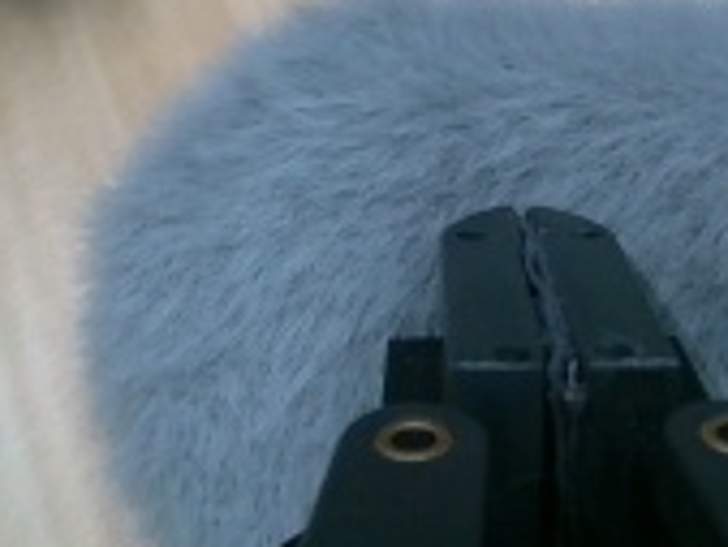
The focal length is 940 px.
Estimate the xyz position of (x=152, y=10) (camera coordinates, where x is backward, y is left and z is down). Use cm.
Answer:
(-15.6, 3.5, -4.4)

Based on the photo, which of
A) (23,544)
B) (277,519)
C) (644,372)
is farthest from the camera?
(23,544)

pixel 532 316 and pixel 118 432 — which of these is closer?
pixel 532 316

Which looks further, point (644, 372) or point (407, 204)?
point (407, 204)

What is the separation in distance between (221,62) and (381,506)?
9.2 cm

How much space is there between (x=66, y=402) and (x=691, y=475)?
3.38 inches

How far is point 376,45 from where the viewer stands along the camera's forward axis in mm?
128

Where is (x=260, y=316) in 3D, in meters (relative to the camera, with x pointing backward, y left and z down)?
(-0.107, 0.011, 0.005)

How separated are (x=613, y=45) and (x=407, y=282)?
4.5 cm

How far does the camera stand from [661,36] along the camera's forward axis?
0.12 meters

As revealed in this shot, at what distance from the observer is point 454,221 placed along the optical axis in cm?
11.1

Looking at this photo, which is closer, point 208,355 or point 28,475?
point 208,355

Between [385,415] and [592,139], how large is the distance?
2.13 inches

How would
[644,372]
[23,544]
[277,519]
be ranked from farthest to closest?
[23,544] > [277,519] > [644,372]

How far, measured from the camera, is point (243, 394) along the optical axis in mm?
102

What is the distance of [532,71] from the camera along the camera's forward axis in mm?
120

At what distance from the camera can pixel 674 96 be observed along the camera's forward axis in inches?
4.45

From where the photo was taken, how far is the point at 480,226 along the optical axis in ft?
0.33

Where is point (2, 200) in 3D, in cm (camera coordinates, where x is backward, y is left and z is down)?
(-14.5, 5.4, -1.1)

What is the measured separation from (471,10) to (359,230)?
4.1 centimetres

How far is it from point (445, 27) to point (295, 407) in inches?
2.33

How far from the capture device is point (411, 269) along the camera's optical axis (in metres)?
0.11

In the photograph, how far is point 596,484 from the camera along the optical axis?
7.5 centimetres
